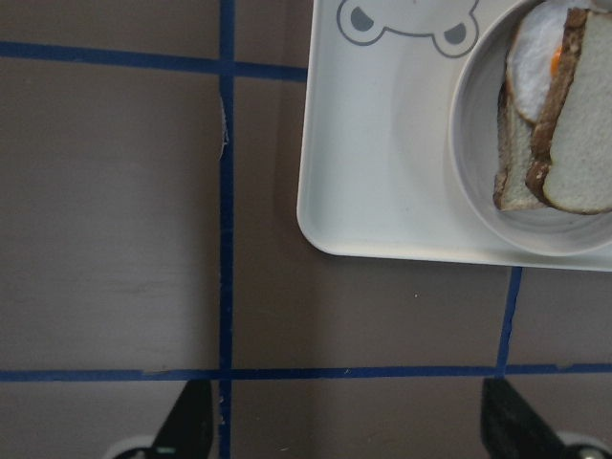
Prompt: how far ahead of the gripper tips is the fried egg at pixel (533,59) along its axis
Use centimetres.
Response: Approximately 17.0 cm

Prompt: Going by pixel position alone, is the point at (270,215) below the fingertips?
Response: No

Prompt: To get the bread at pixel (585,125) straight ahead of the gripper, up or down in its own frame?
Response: Up

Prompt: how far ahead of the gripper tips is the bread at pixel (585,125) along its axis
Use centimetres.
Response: Approximately 16.0 cm

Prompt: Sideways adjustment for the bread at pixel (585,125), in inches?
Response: Right: 7.0 in

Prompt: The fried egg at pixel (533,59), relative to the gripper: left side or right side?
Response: Right

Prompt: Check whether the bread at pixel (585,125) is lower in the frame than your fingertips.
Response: No

